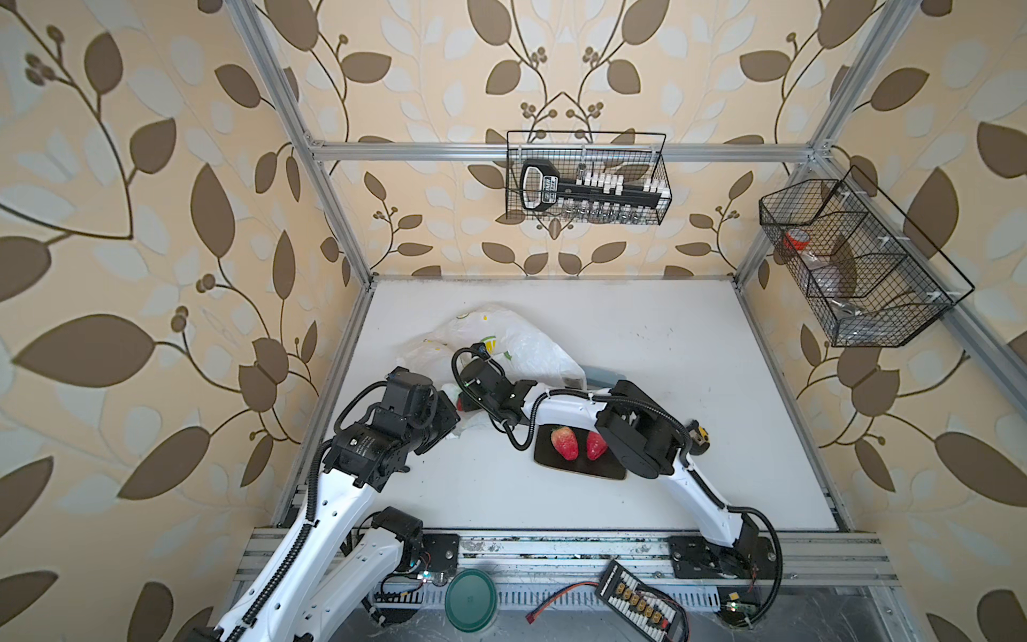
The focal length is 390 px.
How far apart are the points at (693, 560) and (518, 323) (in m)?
0.60
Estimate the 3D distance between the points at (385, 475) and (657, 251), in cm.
97.9
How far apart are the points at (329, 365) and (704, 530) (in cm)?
96.8
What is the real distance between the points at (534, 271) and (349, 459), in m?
0.86
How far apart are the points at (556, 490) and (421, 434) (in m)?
0.38
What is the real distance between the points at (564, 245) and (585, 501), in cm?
69.4
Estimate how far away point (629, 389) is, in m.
0.60
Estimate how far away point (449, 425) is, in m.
0.66
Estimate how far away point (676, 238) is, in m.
1.14
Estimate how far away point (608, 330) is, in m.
1.10
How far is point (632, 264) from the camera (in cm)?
122.7
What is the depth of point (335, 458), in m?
0.49
